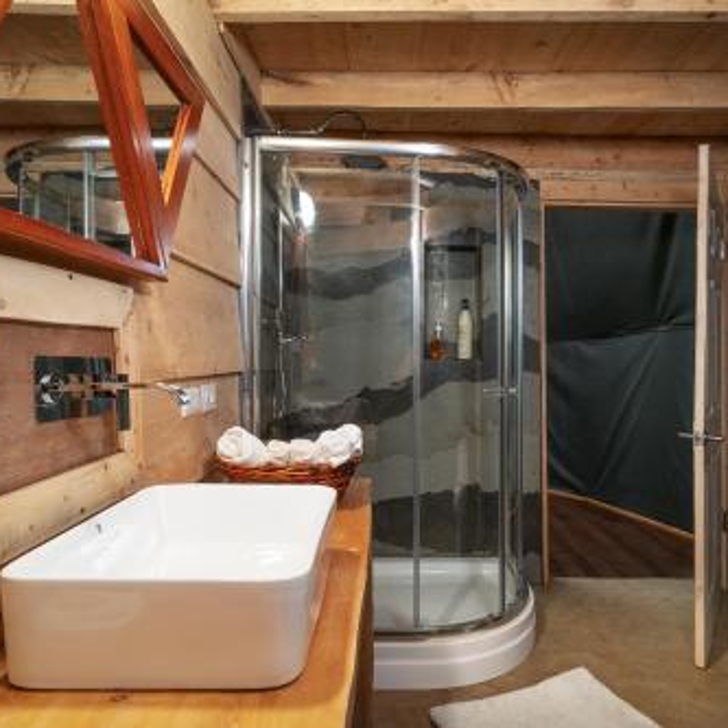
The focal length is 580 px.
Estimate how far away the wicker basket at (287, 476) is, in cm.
138.5
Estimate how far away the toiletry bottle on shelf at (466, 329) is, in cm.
260.2
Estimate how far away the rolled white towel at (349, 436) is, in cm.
154.2
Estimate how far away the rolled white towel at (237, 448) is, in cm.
145.9
